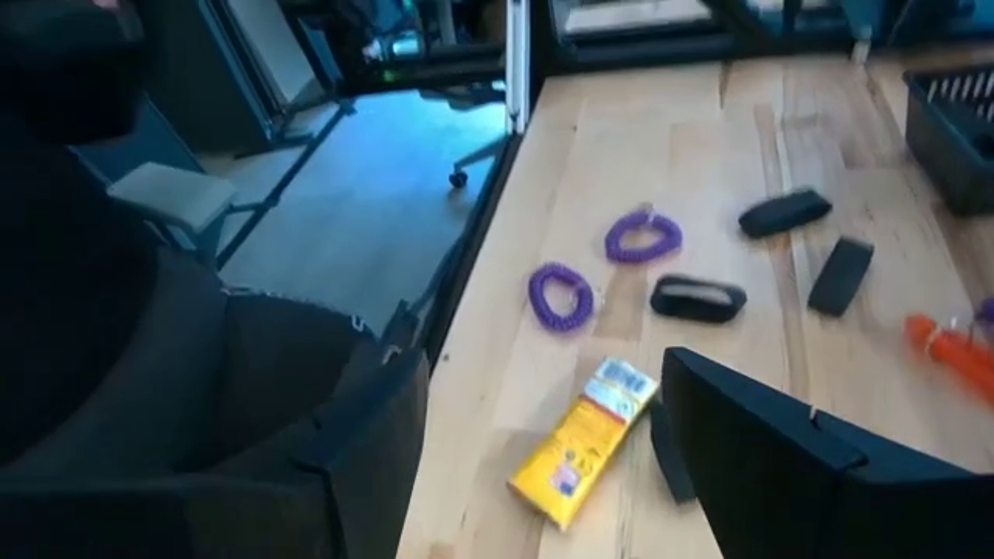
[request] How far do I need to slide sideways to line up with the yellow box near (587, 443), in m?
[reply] Right 0.032 m
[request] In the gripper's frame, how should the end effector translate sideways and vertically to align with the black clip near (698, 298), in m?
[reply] Right 0.109 m, then down 0.067 m
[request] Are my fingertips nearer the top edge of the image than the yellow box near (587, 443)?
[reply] Yes
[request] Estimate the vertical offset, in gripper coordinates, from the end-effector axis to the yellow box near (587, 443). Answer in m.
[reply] Down 0.120 m
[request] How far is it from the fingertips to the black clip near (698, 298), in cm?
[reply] Approx. 23.4 cm
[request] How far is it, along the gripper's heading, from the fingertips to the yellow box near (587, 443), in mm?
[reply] Approx. 124 mm
